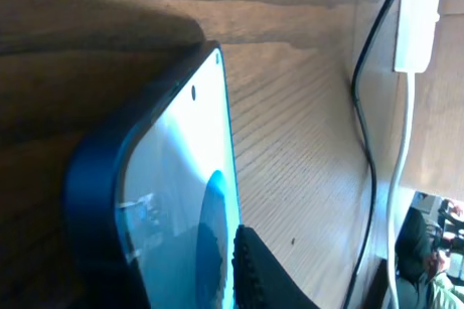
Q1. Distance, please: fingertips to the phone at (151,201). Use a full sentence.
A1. From the fingertips, the distance to the phone at (151,201) comes to 40 millimetres.

